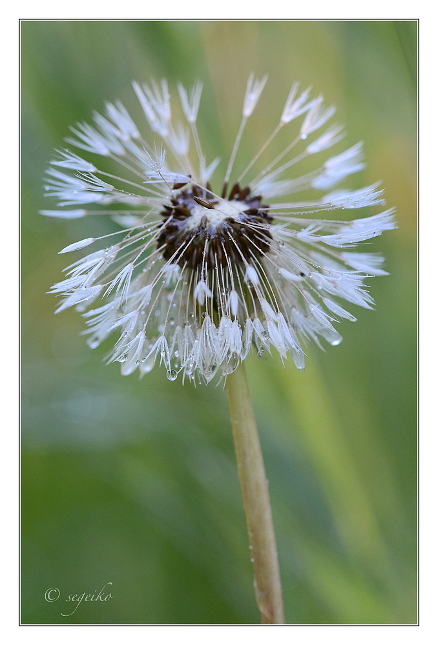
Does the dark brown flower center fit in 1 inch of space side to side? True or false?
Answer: true
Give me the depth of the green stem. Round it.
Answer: 3 inches
